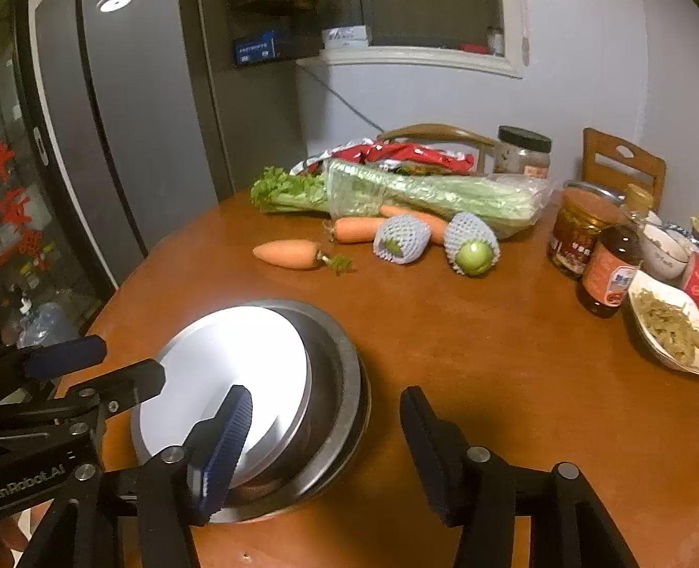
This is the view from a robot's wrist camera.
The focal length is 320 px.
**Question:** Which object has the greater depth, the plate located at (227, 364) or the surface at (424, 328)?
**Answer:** The surface at (424, 328)

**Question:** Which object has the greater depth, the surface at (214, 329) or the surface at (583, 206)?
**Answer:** The surface at (583, 206)

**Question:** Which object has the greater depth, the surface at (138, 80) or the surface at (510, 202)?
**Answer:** The surface at (138, 80)

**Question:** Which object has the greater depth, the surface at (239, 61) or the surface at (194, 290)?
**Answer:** The surface at (239, 61)

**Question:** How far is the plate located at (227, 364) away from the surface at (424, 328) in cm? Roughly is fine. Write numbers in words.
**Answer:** Eighteen centimetres

